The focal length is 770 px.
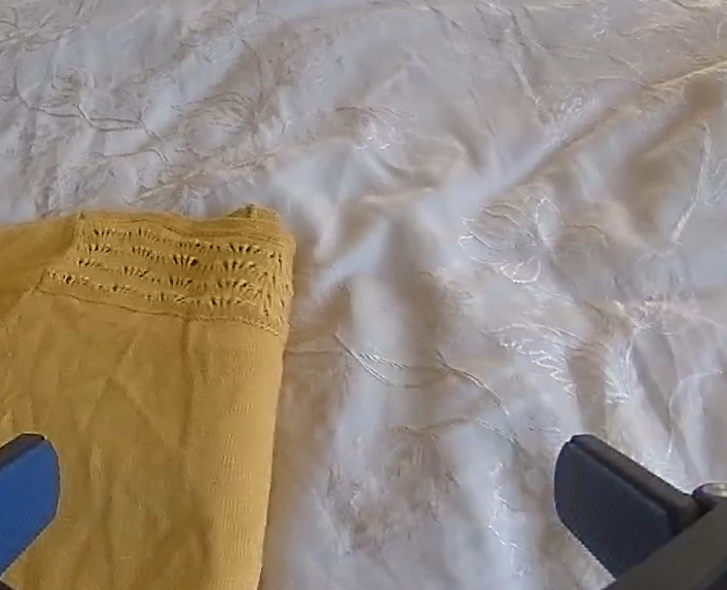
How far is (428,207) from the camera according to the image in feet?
1.36

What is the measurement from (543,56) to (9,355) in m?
0.38

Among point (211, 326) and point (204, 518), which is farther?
point (211, 326)

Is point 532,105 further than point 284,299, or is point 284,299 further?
point 532,105

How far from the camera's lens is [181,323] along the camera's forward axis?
13.98 inches

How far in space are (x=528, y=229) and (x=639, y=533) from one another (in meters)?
0.32

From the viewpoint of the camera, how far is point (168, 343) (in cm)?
34.8

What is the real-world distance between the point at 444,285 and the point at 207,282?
0.12 m

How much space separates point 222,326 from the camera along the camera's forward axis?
349mm

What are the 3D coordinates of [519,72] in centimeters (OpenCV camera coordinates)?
(10.5, -14.7, 48.7)

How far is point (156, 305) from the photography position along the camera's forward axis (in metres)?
0.36

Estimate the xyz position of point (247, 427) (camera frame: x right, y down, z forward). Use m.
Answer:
(-0.049, 0.056, 0.319)

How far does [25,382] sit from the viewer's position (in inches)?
13.43

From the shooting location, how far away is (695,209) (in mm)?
402

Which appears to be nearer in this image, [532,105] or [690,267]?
[690,267]

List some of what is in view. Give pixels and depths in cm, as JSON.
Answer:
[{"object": "garment", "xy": [108, 413], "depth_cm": 32.6}]

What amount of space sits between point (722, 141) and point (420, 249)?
20.0 centimetres

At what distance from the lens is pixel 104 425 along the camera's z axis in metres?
0.32
